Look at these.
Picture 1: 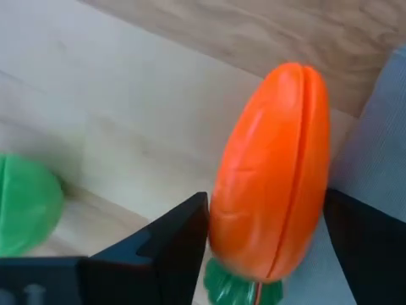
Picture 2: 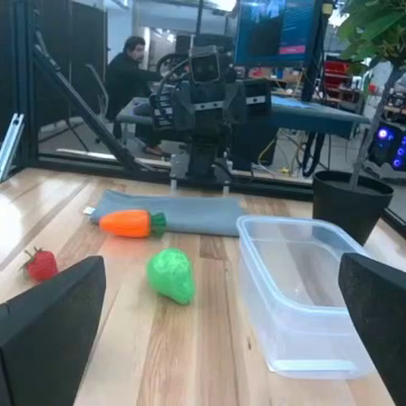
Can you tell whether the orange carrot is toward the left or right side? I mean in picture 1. right
